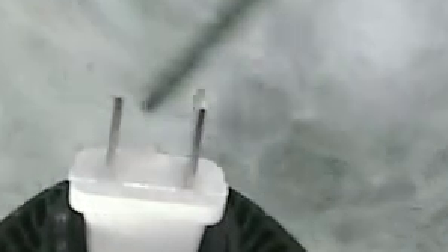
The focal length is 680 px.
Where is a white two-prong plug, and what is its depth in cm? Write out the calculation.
Pixel: (147, 187)
Edge pixels: (88, 239), (224, 206)
Apparent size = √((224 − 88)² + (239 − 206)²) = 140 px
Physical size ≈ 2.4 cm
Depth = focal length × physical size / apparent size = 680 × 2.4 / 140 = 11.7 cm
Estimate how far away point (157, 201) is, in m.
0.11
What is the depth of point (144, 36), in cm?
15.8
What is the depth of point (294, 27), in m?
0.16
